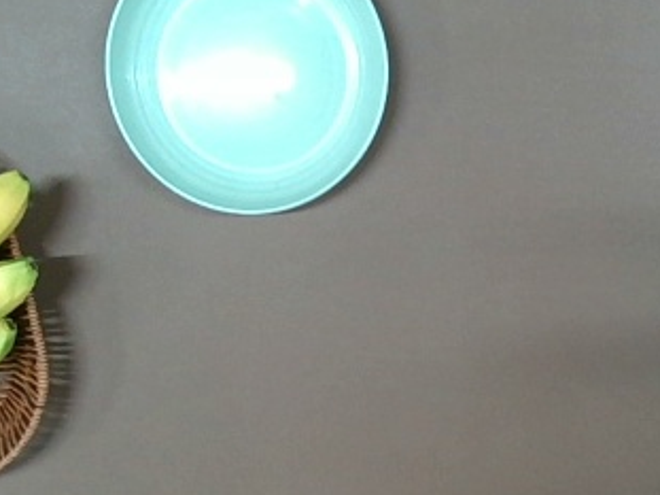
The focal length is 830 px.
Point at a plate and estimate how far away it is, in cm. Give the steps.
Position in the image: (247, 45)
Opposite edges: (107, 67), (387, 67)
Size in the image = 387 - 107 = 280 px
Actual size ≈ 19.7 cm
Distance = focal length * actual size / size in the image = 830 * 19.7 / 280 = 58.4 cm
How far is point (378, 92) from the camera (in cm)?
57.8
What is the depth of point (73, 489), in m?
0.665
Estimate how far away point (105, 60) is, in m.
0.597
